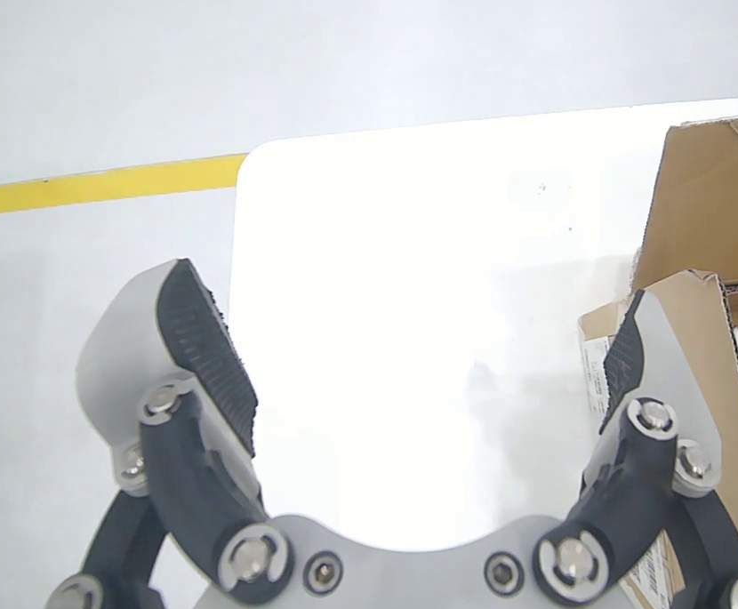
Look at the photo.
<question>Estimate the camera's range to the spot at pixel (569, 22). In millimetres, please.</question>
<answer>It's about 1101 mm away.</answer>
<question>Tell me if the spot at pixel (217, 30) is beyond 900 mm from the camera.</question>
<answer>yes</answer>
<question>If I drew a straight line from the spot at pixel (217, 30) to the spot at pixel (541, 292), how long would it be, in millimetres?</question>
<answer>roughly 1453 mm</answer>
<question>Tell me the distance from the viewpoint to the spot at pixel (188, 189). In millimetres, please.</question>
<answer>It's about 1321 mm away.</answer>
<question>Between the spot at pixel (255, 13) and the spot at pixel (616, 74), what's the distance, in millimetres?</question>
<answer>They're about 1138 mm apart.</answer>
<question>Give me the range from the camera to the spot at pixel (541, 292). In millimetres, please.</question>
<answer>Close to 435 mm.</answer>
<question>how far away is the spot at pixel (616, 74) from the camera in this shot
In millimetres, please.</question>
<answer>Looks like 1054 mm.</answer>
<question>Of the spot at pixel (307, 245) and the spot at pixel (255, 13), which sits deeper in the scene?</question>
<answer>the spot at pixel (255, 13)</answer>
